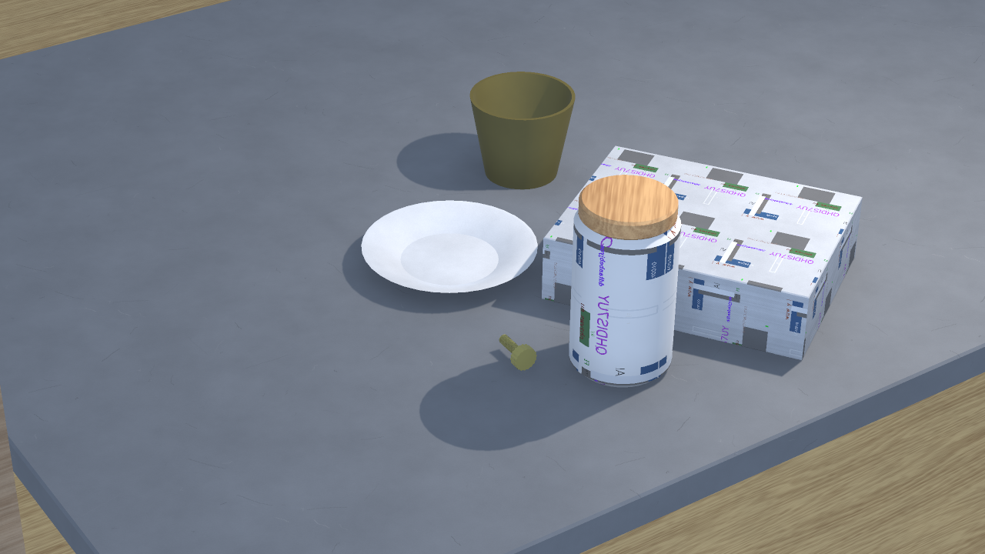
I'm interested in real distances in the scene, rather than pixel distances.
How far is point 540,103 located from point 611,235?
373 millimetres

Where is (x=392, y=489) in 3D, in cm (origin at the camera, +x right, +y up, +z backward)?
(-7.0, -14.8, -138.2)

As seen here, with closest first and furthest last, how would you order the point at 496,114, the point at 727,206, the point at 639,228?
the point at 639,228 < the point at 727,206 < the point at 496,114

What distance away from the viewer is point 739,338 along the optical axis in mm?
1531

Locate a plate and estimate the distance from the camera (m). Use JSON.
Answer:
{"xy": [449, 246], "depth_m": 1.647}

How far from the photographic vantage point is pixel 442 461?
141.0cm

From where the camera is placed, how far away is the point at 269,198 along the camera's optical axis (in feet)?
5.638

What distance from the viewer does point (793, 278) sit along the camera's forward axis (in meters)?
1.509

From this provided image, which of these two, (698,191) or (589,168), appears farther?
(589,168)

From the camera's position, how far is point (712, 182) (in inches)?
64.27

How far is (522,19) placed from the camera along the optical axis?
2.030 meters

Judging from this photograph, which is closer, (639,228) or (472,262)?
(639,228)

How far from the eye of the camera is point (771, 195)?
1615mm

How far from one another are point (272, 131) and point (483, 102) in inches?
8.20

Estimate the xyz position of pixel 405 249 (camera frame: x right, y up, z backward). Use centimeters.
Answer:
(-7.2, 2.3, -164.3)

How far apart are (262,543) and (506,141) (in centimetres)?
50.2

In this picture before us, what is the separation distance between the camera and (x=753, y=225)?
1.575 meters

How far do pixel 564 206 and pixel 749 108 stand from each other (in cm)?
25.9

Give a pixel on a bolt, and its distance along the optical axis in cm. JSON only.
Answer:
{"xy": [519, 353], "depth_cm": 149.4}
